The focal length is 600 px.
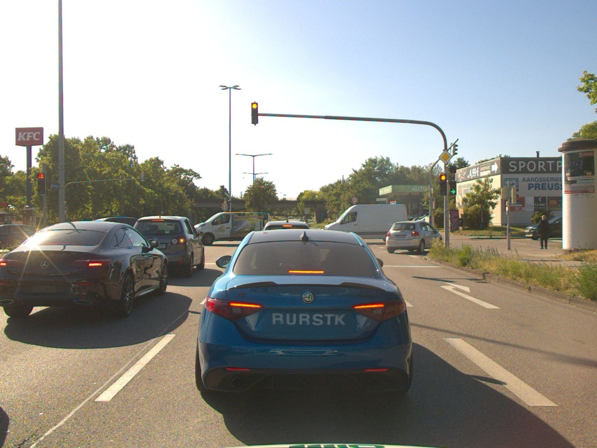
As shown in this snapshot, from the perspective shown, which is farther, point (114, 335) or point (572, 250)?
point (572, 250)

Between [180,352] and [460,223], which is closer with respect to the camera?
[180,352]

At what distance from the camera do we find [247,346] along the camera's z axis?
14.8 ft

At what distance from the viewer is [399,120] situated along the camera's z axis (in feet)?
81.0

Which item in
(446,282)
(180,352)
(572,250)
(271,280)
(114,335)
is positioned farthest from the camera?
(572,250)

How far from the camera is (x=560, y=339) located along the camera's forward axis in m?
8.11

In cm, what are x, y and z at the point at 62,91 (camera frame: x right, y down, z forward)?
(-998, -534, 2560)

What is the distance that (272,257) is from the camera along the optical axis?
475cm

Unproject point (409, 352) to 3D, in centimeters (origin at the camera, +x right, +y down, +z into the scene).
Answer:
(85, 94, 461)

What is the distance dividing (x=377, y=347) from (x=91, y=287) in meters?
5.39

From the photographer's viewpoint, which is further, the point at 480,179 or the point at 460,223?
the point at 480,179

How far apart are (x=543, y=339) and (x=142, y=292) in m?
7.43

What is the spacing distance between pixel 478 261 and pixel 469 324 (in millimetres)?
9934

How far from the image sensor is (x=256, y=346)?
4523 mm

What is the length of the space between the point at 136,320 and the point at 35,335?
58.9 inches

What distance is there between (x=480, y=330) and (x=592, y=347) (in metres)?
1.52

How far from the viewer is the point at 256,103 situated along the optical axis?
24254 mm

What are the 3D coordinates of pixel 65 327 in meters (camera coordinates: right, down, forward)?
(-3.28, 1.40, 8.53)

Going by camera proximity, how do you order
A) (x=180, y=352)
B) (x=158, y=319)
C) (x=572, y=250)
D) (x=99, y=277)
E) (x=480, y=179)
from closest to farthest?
(x=180, y=352) → (x=99, y=277) → (x=158, y=319) → (x=572, y=250) → (x=480, y=179)

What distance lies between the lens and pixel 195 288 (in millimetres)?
13481

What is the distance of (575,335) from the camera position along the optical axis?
27.7 feet

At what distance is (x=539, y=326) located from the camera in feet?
29.6

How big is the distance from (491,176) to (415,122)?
117 ft
